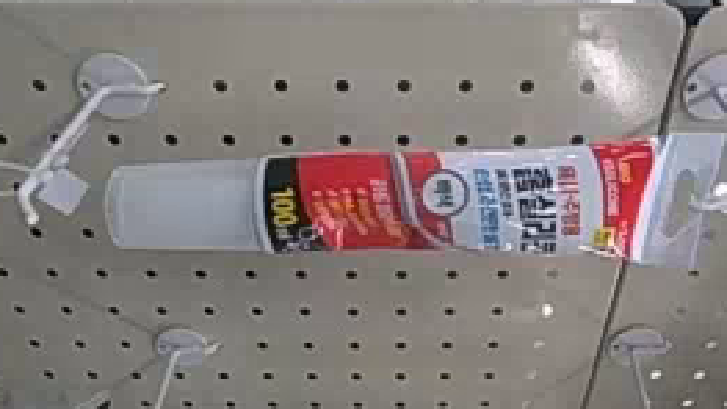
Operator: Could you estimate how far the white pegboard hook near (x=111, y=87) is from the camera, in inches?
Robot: 10.9 inches
